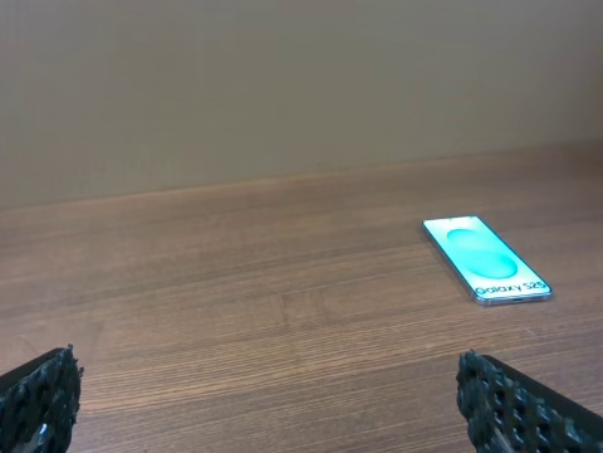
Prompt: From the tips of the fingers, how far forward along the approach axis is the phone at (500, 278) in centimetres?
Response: about 25 centimeters

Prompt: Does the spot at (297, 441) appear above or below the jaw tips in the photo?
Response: below

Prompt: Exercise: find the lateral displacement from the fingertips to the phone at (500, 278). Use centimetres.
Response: right: 21 centimeters

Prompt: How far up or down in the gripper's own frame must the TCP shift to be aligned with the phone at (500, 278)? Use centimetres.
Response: down: 14 centimeters

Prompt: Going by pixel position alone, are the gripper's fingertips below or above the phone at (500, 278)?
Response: below

